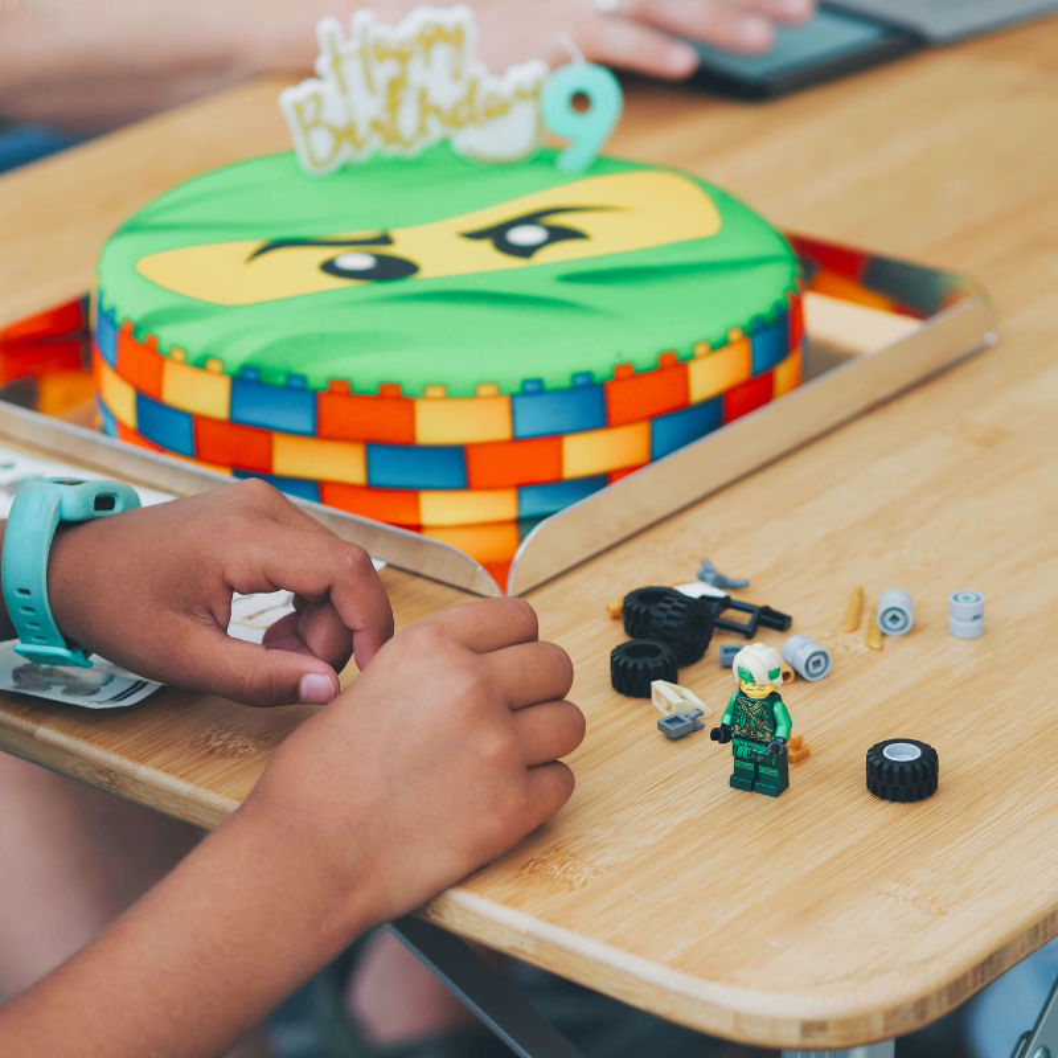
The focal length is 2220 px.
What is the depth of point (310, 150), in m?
0.865
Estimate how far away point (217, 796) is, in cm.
62.3
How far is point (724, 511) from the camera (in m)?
0.761
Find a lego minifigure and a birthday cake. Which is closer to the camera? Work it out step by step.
Lego minifigure: at (757, 722), depth: about 61.5 cm
Birthday cake: at (443, 294), depth: about 76.6 cm
Depths: 61.5 < 76.6
Answer: lego minifigure
